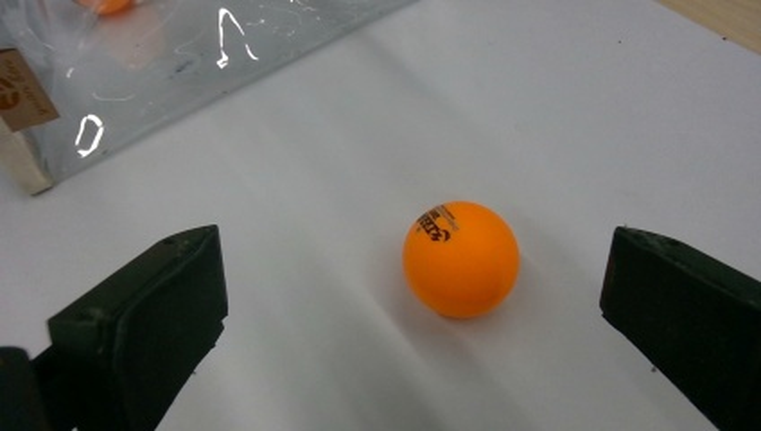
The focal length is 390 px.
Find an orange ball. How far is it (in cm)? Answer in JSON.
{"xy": [460, 245], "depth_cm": 11.9}
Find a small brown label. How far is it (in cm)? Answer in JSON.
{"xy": [27, 110], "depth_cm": 16.1}
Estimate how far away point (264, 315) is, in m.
0.148
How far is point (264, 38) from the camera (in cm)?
22.7
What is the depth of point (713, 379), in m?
0.066
